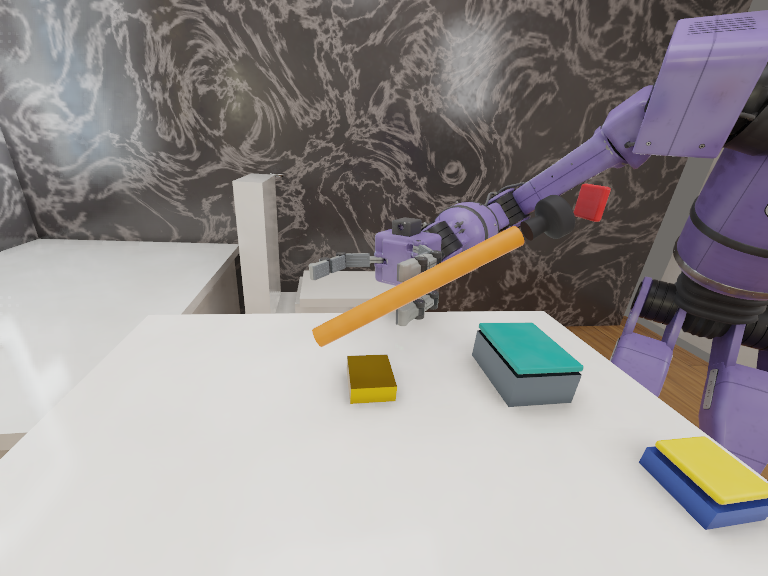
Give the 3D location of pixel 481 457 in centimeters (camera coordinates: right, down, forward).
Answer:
(9.0, 15.6, 30.1)

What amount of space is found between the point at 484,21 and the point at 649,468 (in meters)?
1.928

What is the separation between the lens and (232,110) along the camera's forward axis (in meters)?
1.533

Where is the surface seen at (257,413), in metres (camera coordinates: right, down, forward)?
(-0.127, 0.126, 0.329)

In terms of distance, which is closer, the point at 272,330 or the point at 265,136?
the point at 272,330

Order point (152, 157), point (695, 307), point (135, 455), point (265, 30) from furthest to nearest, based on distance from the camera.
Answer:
point (152, 157) > point (265, 30) > point (695, 307) > point (135, 455)

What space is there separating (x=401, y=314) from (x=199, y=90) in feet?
5.512

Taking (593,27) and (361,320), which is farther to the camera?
(593,27)

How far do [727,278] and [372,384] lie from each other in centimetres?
73.5

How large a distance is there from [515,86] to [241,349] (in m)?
1.909

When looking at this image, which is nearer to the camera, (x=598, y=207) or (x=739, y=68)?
(x=598, y=207)

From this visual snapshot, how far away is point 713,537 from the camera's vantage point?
0.250 m

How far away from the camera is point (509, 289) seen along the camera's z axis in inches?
86.29

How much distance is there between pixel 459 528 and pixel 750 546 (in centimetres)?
22.1

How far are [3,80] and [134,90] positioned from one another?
0.487 m

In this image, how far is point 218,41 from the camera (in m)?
1.425

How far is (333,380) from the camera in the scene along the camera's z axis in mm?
384

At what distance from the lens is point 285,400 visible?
34.8 centimetres

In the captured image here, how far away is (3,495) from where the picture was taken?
0.239 metres

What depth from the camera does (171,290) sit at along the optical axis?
119.7 centimetres

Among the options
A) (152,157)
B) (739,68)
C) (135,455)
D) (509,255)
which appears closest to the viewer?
(135,455)

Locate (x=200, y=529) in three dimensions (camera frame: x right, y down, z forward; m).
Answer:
(-0.128, 0.169, 0.228)

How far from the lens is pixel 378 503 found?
0.836 feet
